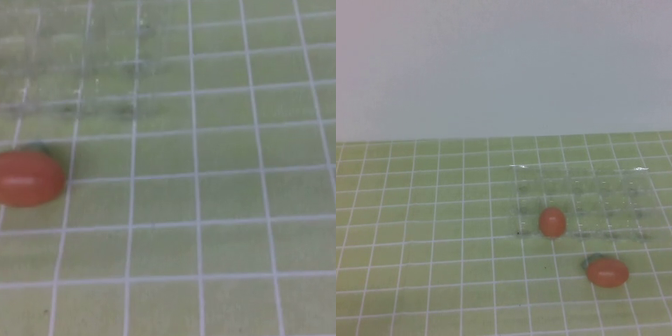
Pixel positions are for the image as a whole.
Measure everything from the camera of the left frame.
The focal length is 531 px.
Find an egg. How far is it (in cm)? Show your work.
Location: (23, 177)
Edge pixels: (23, 150), (23, 206)
Span in pixels = 206 − 150 = 56 px
Actual span ≈ 3.9 cm
Distance = focal length × actual span ÷ span in pixels = 531 × 3.9 ÷ 56 = 37.0 cm
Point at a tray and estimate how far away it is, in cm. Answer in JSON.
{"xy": [73, 42], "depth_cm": 48.4}
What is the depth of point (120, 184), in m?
0.396
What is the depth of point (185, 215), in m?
0.376
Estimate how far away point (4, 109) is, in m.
0.447
